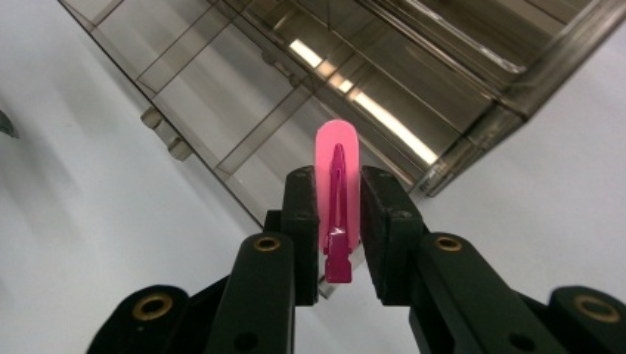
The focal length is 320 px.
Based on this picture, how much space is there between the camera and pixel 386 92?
8.07 inches

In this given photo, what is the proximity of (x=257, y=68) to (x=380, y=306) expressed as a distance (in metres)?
0.169

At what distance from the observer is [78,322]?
0.189m

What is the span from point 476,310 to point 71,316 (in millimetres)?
228

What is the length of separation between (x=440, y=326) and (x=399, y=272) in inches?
0.57

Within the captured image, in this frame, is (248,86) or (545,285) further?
(248,86)

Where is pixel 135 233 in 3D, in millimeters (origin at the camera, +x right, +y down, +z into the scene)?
(-110, 36, 199)

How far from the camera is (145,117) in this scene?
0.542 feet

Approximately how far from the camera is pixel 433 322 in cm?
6.7

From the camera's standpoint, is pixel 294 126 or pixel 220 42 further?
pixel 220 42

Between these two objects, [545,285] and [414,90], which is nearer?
[545,285]

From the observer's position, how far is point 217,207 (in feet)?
0.649

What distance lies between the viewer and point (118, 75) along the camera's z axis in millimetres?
232

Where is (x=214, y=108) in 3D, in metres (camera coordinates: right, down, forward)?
(-0.066, -0.046, 0.216)

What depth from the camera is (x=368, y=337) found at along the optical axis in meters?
0.169

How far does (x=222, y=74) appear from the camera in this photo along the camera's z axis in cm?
22.3

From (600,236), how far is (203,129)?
23.9cm

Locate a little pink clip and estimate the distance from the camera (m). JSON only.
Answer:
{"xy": [337, 193], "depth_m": 0.094}
